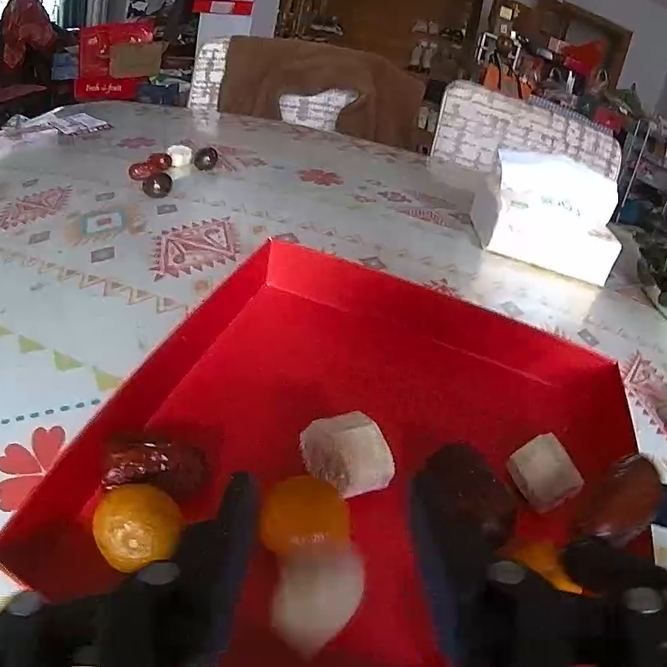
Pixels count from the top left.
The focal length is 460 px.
the pale cut fruit chunk at (346, 452) aperture needed:
34 millimeters
farther from viewpoint the red tray at (300, 336) vs the pale cut fruit chunk at (346, 452):
the red tray
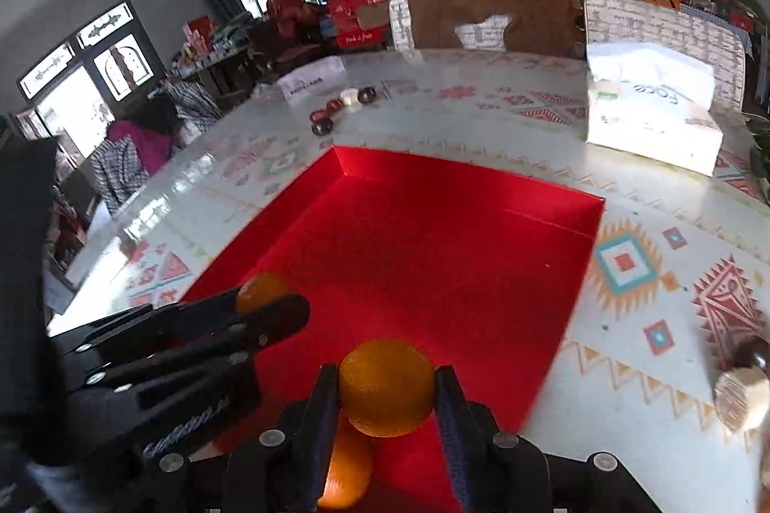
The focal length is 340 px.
farther from viewpoint the dark fruit at (323, 125) vs the red tray at (467, 262):
the dark fruit
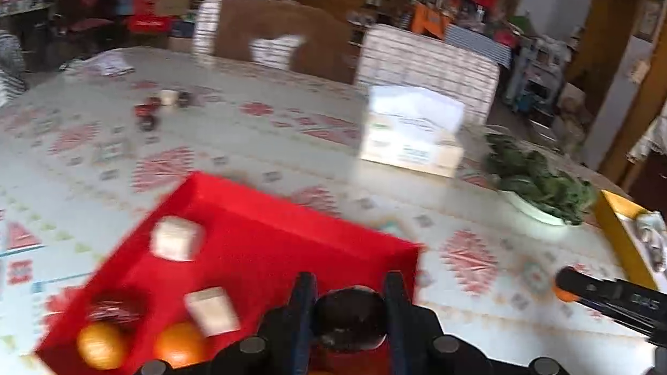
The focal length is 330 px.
farther from viewpoint the white tissue box at (404, 142) vs the red tray at (263, 239):
the white tissue box
